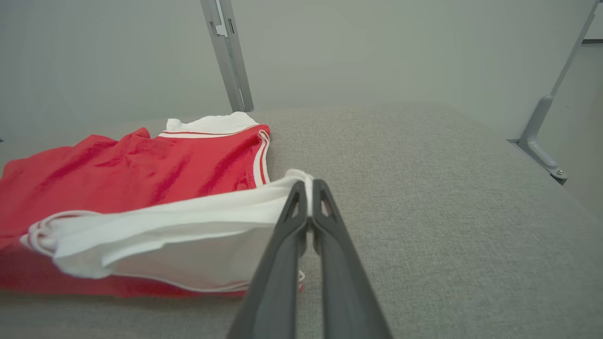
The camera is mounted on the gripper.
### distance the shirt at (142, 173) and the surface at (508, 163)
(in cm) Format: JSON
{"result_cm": 42.9}

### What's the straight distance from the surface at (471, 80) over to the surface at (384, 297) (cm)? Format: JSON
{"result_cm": 77.8}

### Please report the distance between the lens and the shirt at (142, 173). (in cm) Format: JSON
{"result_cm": 26.1}

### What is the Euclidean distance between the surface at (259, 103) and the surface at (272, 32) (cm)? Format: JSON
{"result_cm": 21.5}

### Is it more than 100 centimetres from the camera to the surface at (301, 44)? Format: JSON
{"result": false}

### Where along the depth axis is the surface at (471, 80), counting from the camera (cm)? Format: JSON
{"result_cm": 68.5}

